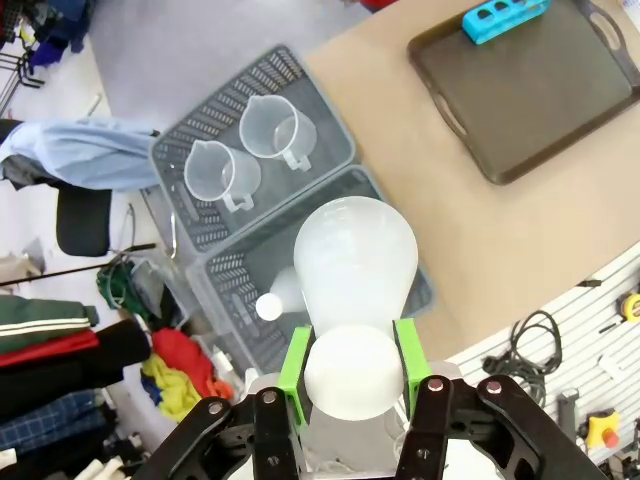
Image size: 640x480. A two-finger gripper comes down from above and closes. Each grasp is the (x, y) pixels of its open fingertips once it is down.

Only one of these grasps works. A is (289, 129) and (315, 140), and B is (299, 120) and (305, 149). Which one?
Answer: A

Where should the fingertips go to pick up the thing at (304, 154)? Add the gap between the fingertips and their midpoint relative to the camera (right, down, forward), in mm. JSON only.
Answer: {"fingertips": [[285, 166], [307, 112]], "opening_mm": 90, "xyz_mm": [-41, -161, 533]}

